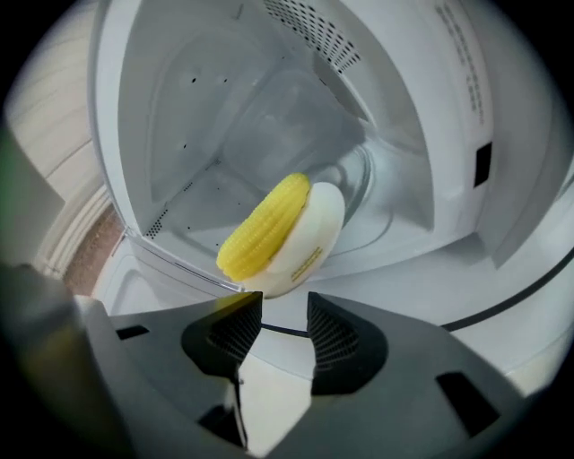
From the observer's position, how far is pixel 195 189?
0.855ft

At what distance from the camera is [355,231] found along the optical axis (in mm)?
115

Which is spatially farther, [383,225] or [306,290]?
[306,290]

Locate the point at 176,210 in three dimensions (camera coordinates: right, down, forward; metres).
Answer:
(-0.211, -0.034, 0.217)

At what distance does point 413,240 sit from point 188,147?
1.108 ft

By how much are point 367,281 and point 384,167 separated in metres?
0.12

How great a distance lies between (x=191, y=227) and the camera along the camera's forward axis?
23.4 centimetres

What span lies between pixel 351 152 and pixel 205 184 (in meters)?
0.31

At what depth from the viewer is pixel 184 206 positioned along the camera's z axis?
0.763 ft

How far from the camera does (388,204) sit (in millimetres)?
99

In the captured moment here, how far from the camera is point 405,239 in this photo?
3.20 inches

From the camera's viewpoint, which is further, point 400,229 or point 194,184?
point 194,184

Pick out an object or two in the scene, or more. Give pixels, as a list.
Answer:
- microwave (224,99)
- corn (265,227)

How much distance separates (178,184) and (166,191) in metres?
0.03

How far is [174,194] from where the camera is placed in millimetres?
219

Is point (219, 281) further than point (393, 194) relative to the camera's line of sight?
Yes

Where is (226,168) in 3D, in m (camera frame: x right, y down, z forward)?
(-0.162, -0.161, 0.331)

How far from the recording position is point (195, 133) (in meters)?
0.19
